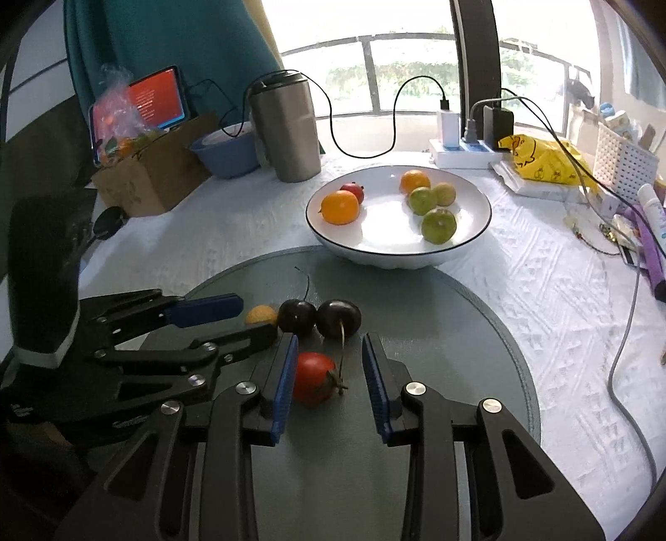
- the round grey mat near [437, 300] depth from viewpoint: 17.5 cm.
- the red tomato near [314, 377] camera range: 12.4 cm.
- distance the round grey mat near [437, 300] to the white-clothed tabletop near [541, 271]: 10.9 cm.
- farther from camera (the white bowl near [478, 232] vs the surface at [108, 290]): The surface at [108, 290].
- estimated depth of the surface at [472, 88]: 31.3 cm.
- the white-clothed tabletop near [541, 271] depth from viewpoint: 17.0 cm.
